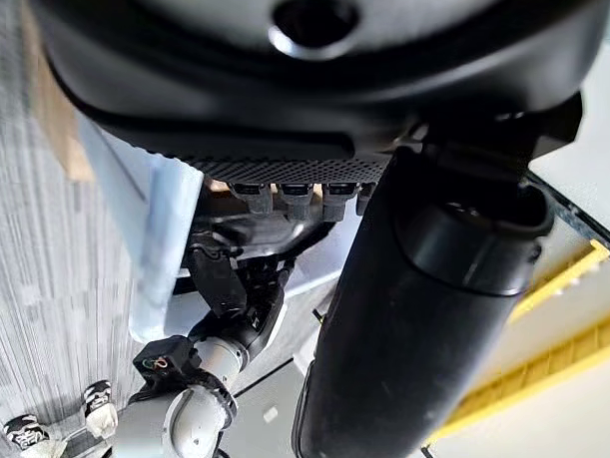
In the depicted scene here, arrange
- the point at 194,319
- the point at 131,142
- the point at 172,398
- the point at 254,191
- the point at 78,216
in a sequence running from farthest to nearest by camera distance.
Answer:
the point at 78,216 → the point at 194,319 → the point at 172,398 → the point at 254,191 → the point at 131,142

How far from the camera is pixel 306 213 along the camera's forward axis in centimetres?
16.8

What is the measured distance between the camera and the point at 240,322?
1.168 feet

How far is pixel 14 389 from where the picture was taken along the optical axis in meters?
0.903

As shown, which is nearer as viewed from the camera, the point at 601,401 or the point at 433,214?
the point at 433,214

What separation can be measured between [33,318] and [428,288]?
1.042 m

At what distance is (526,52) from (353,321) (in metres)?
0.060

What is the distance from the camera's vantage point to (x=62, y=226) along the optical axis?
68.7 cm

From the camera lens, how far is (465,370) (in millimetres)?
64

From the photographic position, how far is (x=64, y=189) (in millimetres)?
636

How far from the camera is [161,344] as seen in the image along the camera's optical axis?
286 mm

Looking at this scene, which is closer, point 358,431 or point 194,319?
point 358,431

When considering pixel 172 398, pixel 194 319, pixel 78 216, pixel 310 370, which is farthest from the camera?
pixel 78 216

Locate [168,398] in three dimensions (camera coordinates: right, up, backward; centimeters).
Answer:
(-11.5, -14.4, -25.8)

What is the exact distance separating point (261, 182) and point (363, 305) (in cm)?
5.6

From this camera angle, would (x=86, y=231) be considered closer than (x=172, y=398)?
No

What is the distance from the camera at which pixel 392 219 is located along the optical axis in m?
0.061

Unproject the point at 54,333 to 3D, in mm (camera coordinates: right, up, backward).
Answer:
(-691, -291, -869)

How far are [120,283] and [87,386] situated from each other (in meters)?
0.541

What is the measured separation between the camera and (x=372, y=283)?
2.57 inches

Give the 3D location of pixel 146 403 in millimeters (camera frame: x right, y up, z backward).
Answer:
(-134, -148, -259)

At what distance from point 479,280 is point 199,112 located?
62 mm

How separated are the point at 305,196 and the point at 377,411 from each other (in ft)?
0.319
